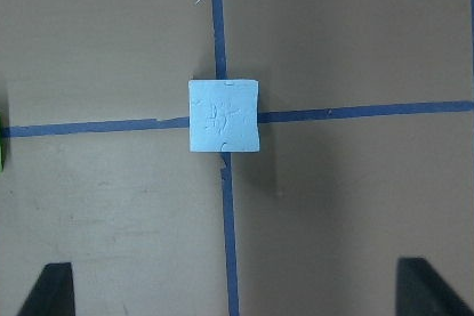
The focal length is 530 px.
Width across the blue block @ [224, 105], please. Approx. 5.6cm
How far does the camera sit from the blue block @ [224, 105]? Approx. 44.6cm
